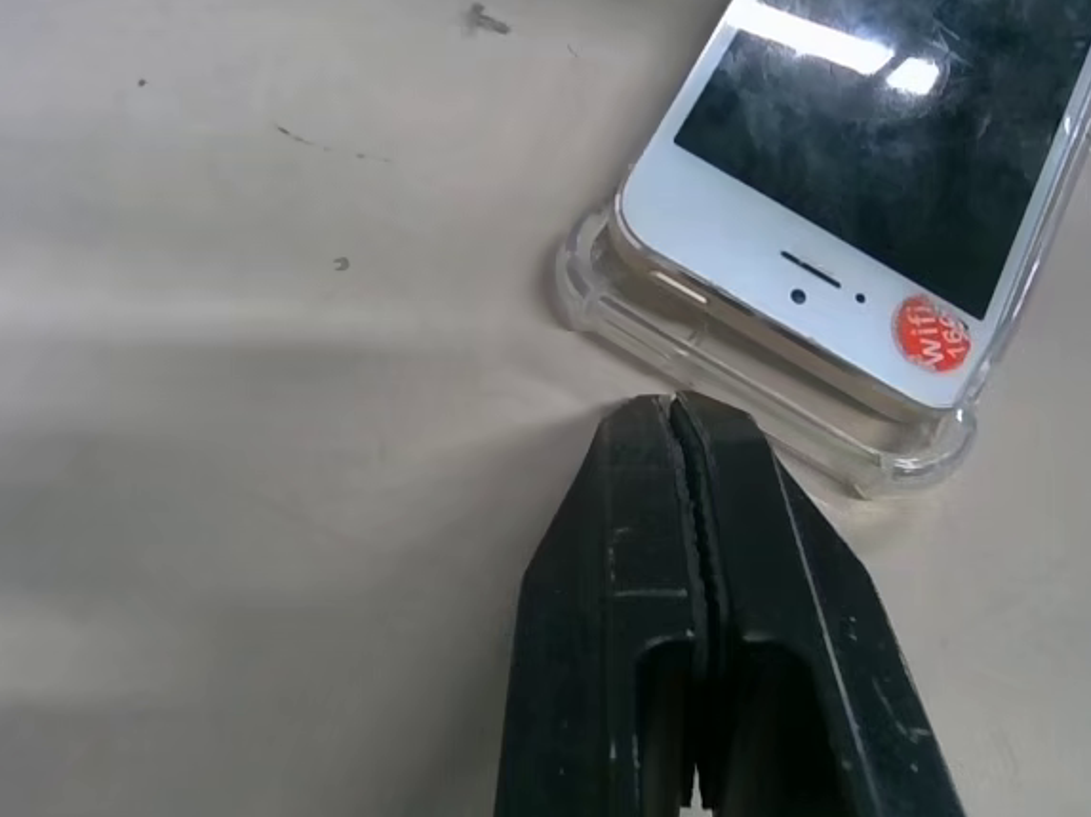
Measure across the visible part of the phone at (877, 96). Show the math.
Physical size ≈ 5.7 cm
Edges: (728, 10), (1058, 200)
Size in the image = sqrt((1058 - 728)^2 + (200 - 10)^2) = 381 px
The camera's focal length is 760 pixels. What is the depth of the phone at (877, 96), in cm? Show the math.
Distance from the camera = focal length * physical size / size in the image = 760 * 5.7 / 381 = 11.4 cm
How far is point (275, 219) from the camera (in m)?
0.106
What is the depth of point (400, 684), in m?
0.086
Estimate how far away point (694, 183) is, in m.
0.104
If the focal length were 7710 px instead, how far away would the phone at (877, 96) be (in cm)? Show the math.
Distance from the camera = focal length * physical size / size in the image = 7710 * 5.7 / 381 = 115.3 cm
